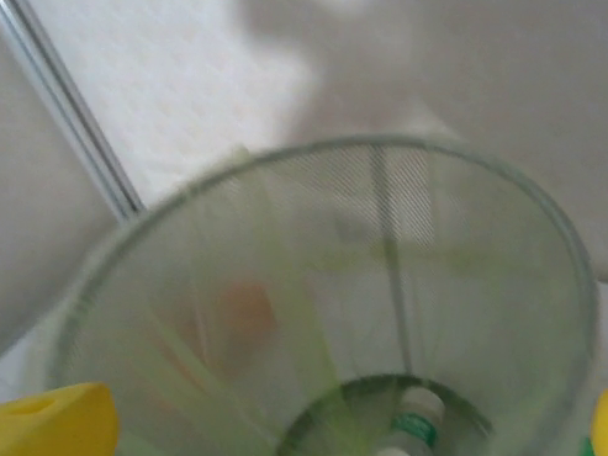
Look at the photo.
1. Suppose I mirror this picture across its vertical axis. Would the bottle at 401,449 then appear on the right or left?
left
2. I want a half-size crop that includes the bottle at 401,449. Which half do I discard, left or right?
left
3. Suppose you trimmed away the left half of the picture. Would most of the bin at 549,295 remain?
yes
